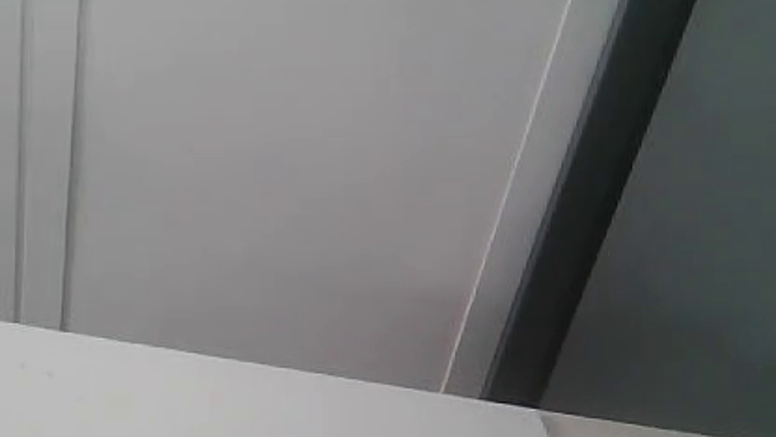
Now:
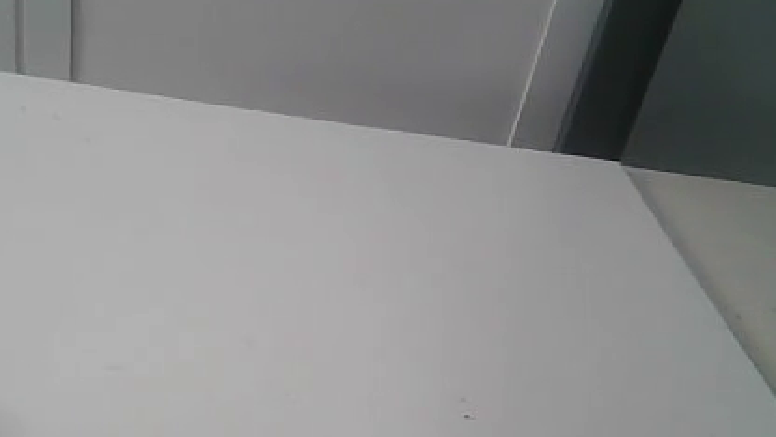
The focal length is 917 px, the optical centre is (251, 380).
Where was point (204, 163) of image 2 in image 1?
[175, 421]
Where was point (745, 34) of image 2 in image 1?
[646, 284]
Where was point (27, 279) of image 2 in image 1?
out of view
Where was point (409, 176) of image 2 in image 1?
[352, 429]
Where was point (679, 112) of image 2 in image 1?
[594, 345]
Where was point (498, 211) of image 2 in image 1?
out of view
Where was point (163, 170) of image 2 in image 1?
[139, 432]
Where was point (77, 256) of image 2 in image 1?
out of view
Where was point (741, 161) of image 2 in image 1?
[651, 385]
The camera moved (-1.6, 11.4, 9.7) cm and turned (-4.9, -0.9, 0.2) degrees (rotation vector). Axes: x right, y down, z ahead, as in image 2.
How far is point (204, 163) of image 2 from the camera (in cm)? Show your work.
Same point in image 1: (175, 421)
Lens distortion: small
Corrected for the turn = (175, 421) rotated by (4.9, 0.9, -0.2) degrees = (190, 343)
Shift in y = 343 - 163 = 180 px
Pixels from centre = 343 - 380 = -37 px
Depth = (focal length × move down - pixels from centre × move ahead) / shift = (917 × 11.4 - (-37) × 9.7) / 180 = (10453.8 - (-358.9)) / 180 = 10812.7 / 180 = 60.1 cm
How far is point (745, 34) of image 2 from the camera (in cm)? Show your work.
Same point in image 1: (646, 284)
Lens distortion: small
Corrected for the turn = (646, 284) rotated by (4.9, 0.9, -0.2) degrees = (668, 201)
Shift in y = 201 - 34 = 167 px
Pixels from centre = 201 - 380 = -179 px
Depth = (focal length × move down - pixels from centre × move ahead) / shift = (917 × 11.4 - (-179) × 9.7) / 167 = (10453.8 - (-1736.3)) / 167 = 12190.1 / 167 = 73.0 cm
